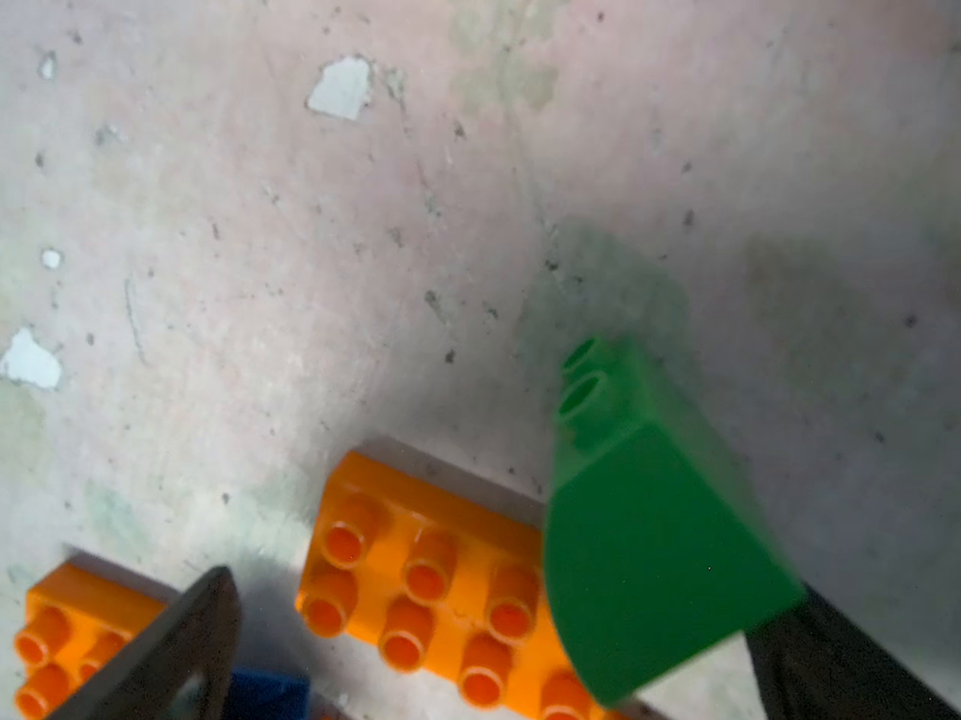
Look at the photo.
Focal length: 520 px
Q: After flipping this image so top swaps with bottom, is the green brick at pixel [668, 572] on the right or left? Format: JSON
A: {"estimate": "right"}
Q: In a depth map where nearer surfaces are rendered brighter, which of the orange oblong plastic brick at pixel [424, 579] or the green brick at pixel [668, 572] would appear brighter? Format: JSON
A: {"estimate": "the green brick"}
Q: If the green brick at pixel [668, 572] were nudged slightly rightward in the image, would it get farther sideways from the orange oblong plastic brick at pixel [424, 579]? Format: JSON
A: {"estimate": "yes"}
